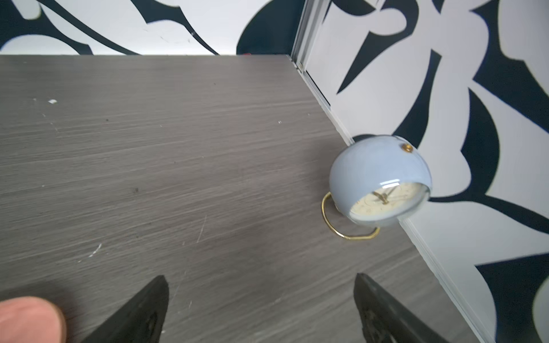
What's the remaining forward stroke to the pale blue clock located at <380, 181>, in m? Round it. -> 0.08
How far to the side of the end effector does the pale blue clock located at <380, 181> lie, in m? Round it. Positive means right. -> 0.10
